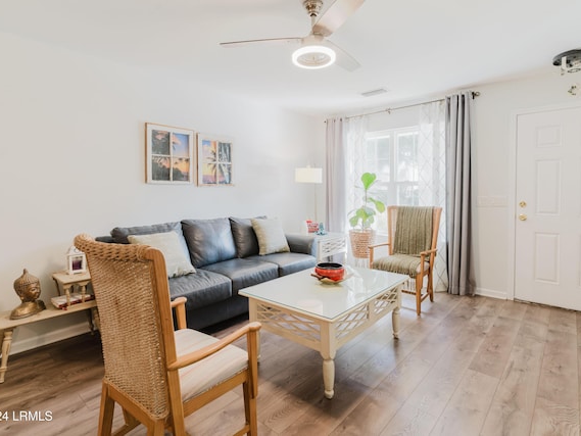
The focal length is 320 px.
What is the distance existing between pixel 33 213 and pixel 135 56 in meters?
1.52

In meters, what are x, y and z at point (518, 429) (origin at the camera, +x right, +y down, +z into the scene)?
(1.14, 1.06, 1.56)

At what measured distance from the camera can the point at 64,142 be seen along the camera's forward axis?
8.61ft

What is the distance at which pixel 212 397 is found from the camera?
1.30 metres

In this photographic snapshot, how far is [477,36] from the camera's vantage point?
7.72 feet

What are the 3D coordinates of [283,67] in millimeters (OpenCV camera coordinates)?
(-66, -1415, 2985)

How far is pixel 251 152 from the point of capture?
4.13 meters

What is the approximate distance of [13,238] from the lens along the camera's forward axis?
240 cm

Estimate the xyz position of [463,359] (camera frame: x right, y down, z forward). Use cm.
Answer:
(122, 100, 221)

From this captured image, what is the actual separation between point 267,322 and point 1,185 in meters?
2.16

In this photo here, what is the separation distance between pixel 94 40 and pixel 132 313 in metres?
2.35

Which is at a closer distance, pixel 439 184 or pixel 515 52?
pixel 515 52

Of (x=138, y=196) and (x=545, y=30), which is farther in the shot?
(x=138, y=196)

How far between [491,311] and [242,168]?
10.4 ft

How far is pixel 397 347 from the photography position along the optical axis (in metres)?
2.39

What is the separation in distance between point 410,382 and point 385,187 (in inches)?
114

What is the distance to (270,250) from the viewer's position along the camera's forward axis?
359 cm

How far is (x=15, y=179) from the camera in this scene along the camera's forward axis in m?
2.40

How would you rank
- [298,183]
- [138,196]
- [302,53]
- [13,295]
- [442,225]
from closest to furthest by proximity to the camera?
1. [302,53]
2. [13,295]
3. [138,196]
4. [442,225]
5. [298,183]

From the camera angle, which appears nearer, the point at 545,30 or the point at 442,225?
the point at 545,30

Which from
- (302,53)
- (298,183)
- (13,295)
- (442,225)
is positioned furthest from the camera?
(298,183)

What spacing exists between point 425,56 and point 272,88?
1.62 metres

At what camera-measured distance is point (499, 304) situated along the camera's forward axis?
328cm
